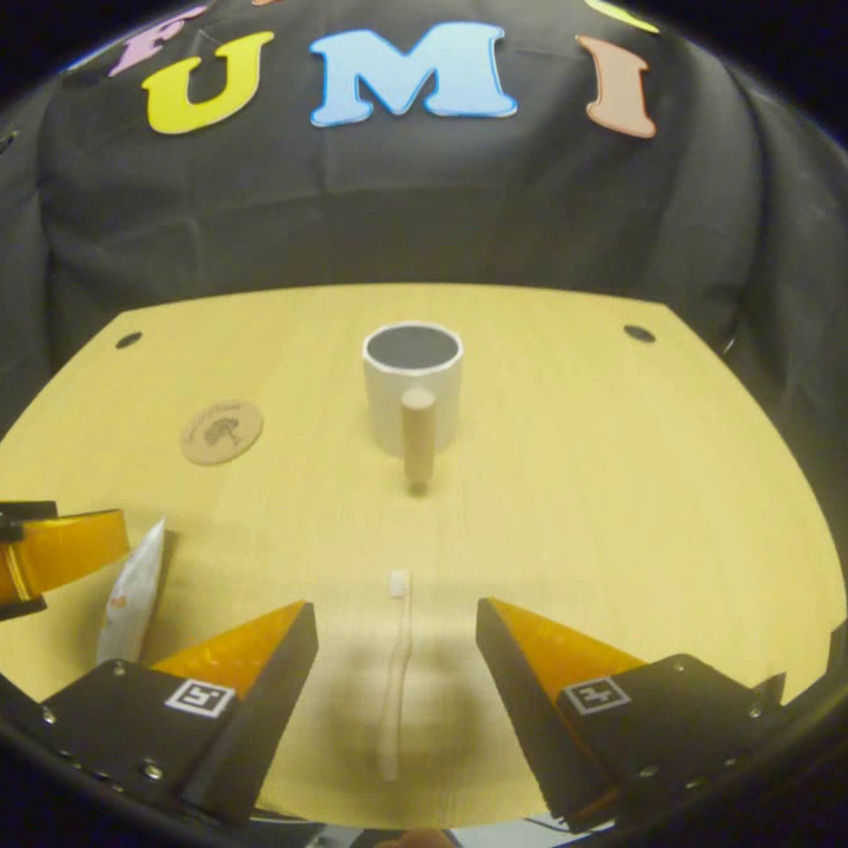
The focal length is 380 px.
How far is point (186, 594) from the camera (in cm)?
21.4
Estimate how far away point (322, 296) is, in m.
0.591
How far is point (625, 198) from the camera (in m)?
0.473
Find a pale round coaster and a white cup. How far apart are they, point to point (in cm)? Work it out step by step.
Pale round coaster: pixel (220, 434), depth ≈ 33.6 cm
White cup: pixel (415, 351), depth ≈ 32.0 cm
Difference across the image ≈ 20.3 cm
Depth difference = 33.6 − 32.0 = 1.6 cm
Distance = √(difference across the image² + depth difference²) = √(20.3² + 1.6²) = 20.4 cm
